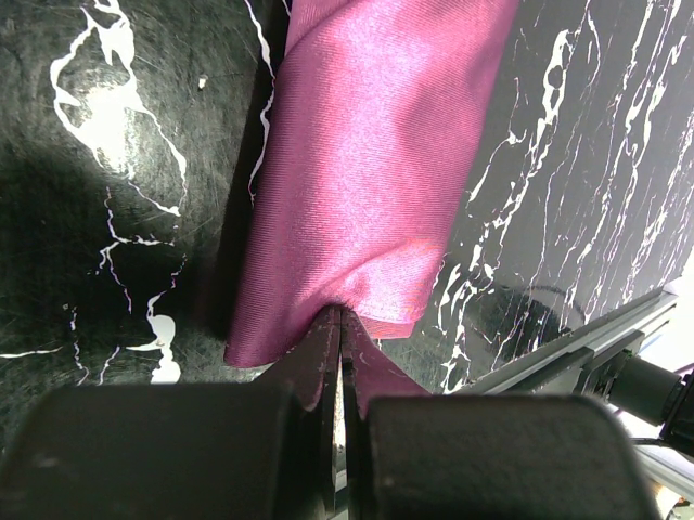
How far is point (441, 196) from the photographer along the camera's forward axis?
15.3 cm

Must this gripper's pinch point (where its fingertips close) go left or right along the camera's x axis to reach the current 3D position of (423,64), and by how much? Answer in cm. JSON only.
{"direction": "right", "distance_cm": 2.6}

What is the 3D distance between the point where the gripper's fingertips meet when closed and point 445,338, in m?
0.097

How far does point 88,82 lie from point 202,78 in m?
0.025

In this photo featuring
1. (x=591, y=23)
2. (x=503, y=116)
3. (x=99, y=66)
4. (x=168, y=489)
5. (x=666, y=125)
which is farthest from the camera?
(x=666, y=125)

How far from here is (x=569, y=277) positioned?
32.5 centimetres

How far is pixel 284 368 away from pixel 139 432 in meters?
0.059

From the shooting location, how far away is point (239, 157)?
118mm

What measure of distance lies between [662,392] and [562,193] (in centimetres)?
31.6

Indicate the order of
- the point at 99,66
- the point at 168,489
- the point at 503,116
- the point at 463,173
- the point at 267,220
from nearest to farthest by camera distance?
the point at 168,489 → the point at 99,66 → the point at 267,220 → the point at 463,173 → the point at 503,116

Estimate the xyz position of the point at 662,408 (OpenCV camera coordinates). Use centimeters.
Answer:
(32.5, 15.1, 43.4)

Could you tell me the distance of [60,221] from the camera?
95mm

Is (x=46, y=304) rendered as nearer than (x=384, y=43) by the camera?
Yes

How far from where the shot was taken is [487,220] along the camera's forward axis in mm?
216

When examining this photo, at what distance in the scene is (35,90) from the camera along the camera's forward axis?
8.5 cm

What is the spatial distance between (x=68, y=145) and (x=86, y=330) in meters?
0.046

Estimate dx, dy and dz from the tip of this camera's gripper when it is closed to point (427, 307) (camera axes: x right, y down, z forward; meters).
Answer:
(0.040, 0.002, 0.057)

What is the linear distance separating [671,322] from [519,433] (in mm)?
868

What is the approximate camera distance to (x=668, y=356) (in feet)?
2.346

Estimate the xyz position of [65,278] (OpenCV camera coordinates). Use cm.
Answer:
(-6.7, 0.4, 9.9)

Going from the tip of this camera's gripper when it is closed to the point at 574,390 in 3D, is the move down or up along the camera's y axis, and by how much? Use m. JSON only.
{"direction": "down", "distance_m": 0.110}

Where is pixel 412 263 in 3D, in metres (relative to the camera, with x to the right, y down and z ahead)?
(0.023, 0.000, 0.152)

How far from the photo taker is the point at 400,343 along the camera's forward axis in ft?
0.661

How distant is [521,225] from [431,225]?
114mm

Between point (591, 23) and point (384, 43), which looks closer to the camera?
point (384, 43)

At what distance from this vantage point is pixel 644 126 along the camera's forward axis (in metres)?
0.323

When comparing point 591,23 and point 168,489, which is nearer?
point 168,489
